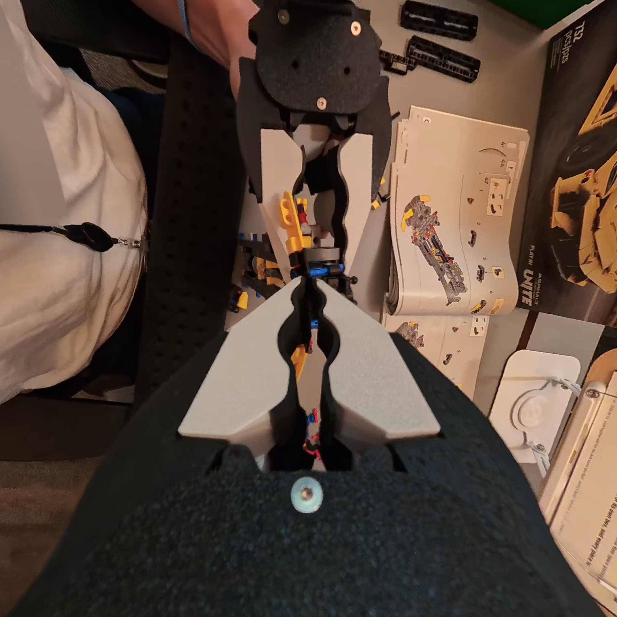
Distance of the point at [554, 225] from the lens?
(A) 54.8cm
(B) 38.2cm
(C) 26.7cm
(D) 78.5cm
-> (B) 38.2cm
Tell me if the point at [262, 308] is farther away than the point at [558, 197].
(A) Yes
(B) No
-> (B) No
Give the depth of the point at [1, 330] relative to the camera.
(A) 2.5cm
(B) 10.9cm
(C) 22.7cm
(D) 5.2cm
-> (C) 22.7cm
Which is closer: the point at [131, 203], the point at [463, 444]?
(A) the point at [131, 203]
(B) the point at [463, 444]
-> (B) the point at [463, 444]
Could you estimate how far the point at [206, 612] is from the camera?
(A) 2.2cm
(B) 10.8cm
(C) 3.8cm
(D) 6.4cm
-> (C) 3.8cm
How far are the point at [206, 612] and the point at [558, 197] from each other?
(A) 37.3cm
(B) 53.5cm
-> (B) 53.5cm
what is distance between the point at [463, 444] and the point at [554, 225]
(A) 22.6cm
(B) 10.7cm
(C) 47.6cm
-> (C) 47.6cm
